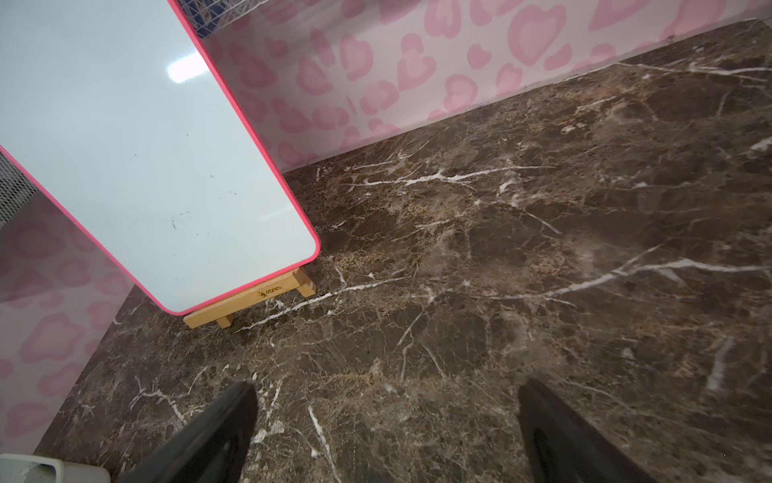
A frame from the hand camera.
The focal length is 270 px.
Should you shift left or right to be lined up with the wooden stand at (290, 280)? left
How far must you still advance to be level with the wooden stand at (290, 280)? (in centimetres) 22.1 cm
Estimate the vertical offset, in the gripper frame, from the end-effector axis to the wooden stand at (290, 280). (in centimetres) down: 10.4 cm
